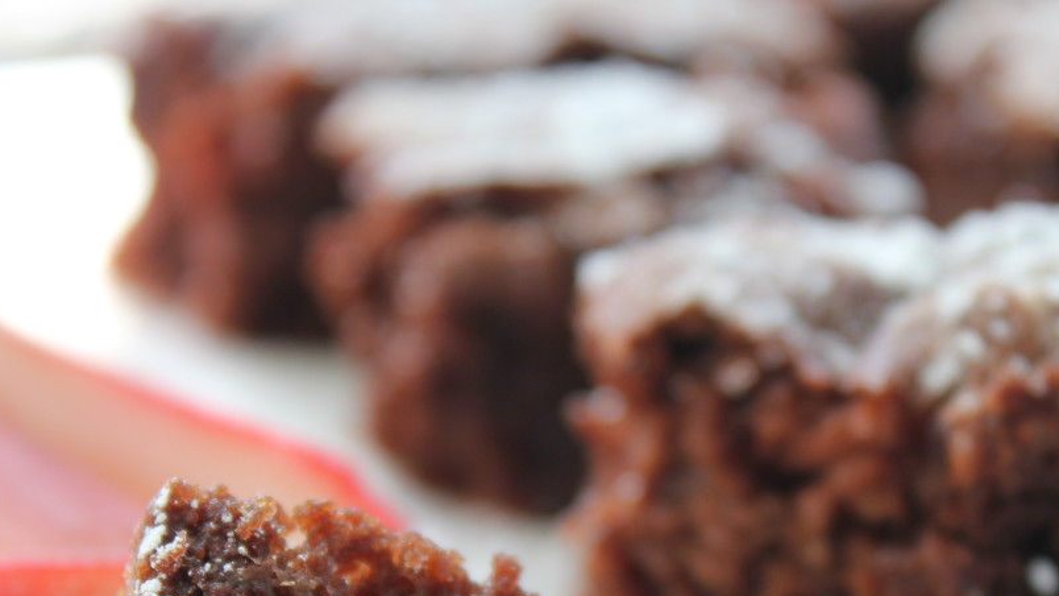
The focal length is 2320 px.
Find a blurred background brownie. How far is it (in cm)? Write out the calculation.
Position in the image: (520, 238)
Edges: (354, 351), (772, 90)
Size in pixels = √((772 − 354)² + (351 − 90)²) = 493 px
Actual size ≈ 4.6 cm
Distance = focal length × actual size ÷ size in pixels = 2320 × 4.6 ÷ 493 = 21.6 cm
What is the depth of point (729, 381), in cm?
17.1
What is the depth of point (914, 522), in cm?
16.9
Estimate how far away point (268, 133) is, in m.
0.237
